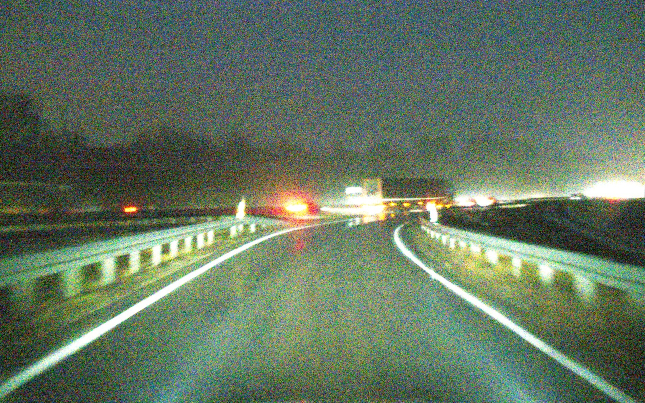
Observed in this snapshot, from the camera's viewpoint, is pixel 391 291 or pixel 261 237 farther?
pixel 261 237

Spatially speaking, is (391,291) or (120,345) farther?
(391,291)

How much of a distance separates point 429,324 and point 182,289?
4540 millimetres

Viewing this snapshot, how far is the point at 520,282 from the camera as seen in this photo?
30.0ft

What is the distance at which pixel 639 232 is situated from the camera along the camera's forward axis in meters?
23.6

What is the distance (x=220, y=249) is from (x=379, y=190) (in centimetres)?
4708

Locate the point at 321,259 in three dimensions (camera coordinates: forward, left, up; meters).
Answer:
(13.80, 0.14, -1.48)

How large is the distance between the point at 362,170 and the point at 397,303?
54952mm

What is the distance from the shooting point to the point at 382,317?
23.3 ft

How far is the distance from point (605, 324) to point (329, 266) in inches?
267

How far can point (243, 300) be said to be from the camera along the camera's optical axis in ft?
27.2

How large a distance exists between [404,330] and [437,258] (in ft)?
26.9

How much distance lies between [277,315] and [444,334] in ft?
7.25

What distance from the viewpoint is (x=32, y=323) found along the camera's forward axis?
20.7 feet

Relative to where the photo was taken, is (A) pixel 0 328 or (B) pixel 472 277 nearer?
(A) pixel 0 328

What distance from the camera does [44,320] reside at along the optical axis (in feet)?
21.3

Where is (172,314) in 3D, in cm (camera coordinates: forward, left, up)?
(707, 202, -145)

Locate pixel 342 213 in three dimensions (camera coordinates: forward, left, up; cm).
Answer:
(4548, -127, -119)

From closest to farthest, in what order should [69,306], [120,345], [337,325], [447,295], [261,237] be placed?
[120,345] < [337,325] < [69,306] < [447,295] < [261,237]

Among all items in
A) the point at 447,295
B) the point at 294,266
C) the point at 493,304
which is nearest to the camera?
the point at 493,304

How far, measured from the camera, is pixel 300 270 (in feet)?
37.6

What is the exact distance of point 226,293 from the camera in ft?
28.1

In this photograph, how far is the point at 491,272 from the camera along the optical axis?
10.2 m
